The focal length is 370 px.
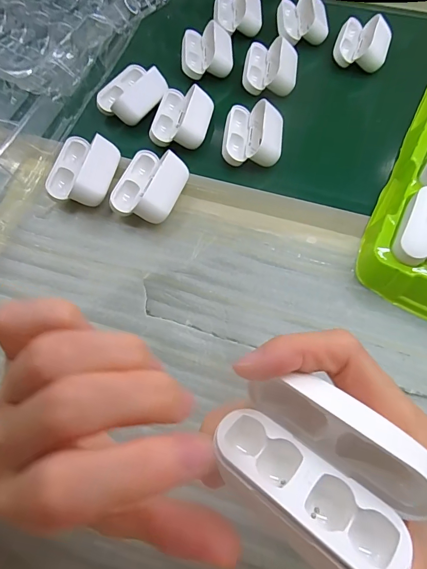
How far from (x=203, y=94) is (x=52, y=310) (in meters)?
0.310

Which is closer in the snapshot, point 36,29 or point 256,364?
point 256,364

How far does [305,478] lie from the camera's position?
116mm

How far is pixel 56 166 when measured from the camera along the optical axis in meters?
0.326

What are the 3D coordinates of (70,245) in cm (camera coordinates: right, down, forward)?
(-12.2, -3.4, 31.7)

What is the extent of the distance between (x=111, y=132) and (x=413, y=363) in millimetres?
347

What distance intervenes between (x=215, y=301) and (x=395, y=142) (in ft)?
0.781

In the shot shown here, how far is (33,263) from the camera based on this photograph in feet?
1.013

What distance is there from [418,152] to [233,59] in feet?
0.715

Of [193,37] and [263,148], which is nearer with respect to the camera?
[263,148]

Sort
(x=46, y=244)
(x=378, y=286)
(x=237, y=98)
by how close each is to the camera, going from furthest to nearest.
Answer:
(x=237, y=98) → (x=46, y=244) → (x=378, y=286)

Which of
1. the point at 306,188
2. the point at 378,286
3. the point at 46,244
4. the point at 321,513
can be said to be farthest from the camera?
the point at 306,188

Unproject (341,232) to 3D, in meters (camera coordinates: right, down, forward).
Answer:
(0.108, -0.044, 0.316)

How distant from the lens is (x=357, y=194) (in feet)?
1.134

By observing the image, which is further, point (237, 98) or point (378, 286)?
point (237, 98)

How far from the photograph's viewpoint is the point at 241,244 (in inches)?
12.05

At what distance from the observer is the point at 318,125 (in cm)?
37.5

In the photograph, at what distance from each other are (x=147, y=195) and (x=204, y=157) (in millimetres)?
97

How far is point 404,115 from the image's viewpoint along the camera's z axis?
369 millimetres

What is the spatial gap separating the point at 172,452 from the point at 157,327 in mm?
184

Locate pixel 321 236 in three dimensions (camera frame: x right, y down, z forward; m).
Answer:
(0.090, -0.040, 0.309)

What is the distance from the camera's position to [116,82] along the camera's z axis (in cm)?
37.9

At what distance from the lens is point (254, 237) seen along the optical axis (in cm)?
30.8
